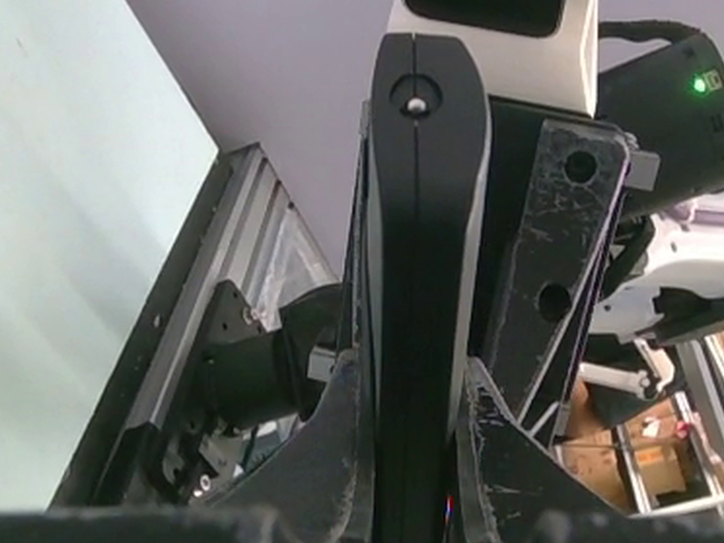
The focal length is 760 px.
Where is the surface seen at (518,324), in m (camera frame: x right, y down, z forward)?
(0.038, 0.013, 0.182)

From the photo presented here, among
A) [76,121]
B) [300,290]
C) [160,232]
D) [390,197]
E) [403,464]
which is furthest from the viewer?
[300,290]

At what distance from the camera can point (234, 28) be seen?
72.3 cm

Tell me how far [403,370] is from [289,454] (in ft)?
0.055

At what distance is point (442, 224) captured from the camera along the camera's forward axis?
0.081 metres

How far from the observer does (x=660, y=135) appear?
252 mm

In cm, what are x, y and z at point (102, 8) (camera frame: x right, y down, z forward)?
(-20.0, -20.4, 60.0)

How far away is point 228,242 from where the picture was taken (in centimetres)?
66.4

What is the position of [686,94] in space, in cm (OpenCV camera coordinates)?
(11.1, -6.1, 24.9)

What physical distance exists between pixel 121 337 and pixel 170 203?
14.5 centimetres

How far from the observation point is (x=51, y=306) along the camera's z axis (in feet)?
1.479

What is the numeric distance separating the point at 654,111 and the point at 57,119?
15.50 inches

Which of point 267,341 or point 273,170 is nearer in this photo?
point 267,341

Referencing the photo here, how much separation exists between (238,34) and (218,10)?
27 millimetres

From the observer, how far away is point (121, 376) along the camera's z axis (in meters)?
0.492

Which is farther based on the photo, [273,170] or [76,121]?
[273,170]

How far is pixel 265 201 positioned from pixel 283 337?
266mm

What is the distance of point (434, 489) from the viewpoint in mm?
102

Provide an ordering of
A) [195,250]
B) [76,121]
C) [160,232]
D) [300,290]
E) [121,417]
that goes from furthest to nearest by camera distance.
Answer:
[300,290] → [195,250] → [160,232] → [76,121] → [121,417]

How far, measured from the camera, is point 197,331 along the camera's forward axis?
1.863 feet

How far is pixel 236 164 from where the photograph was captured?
0.771 metres

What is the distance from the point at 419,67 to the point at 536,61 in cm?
12.3

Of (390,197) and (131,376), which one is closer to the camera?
(390,197)
